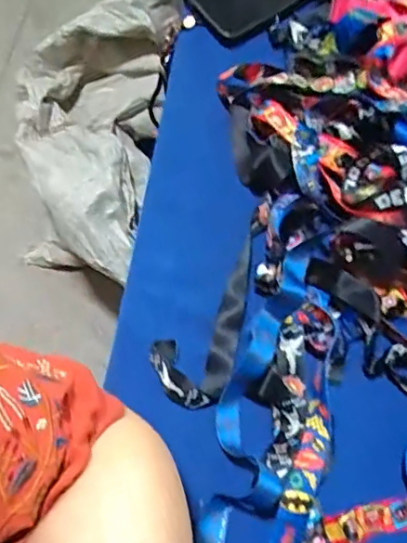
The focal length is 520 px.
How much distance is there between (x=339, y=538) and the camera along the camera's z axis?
1.134 feet

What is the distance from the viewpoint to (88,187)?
86.0cm

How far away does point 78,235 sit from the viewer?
87.5cm

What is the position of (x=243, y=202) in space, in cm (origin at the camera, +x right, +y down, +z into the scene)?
(3.0, -5.4, 41.5)

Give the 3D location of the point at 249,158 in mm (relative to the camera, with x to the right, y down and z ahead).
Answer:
(35, -89, 419)

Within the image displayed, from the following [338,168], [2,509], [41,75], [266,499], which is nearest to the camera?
[2,509]

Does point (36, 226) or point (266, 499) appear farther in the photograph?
point (36, 226)

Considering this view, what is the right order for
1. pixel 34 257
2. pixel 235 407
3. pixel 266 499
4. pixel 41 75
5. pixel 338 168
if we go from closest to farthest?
pixel 266 499 → pixel 235 407 → pixel 338 168 → pixel 41 75 → pixel 34 257

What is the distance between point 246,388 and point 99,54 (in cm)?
82.7

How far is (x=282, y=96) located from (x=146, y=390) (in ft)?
0.840

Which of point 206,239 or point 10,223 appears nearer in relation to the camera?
point 206,239

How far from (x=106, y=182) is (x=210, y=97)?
433mm

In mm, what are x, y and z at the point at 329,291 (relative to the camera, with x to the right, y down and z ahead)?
(91, 15, 397)

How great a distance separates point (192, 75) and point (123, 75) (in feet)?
2.037

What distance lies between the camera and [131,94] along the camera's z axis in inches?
38.64

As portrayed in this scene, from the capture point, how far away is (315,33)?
1.515 feet

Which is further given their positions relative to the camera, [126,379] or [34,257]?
[34,257]

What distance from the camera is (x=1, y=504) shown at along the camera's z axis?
0.212 meters

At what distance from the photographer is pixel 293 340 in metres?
0.372

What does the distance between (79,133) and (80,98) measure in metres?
0.088

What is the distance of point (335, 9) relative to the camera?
0.460m

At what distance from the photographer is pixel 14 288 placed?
1162 mm

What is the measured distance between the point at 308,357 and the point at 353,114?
19.9cm
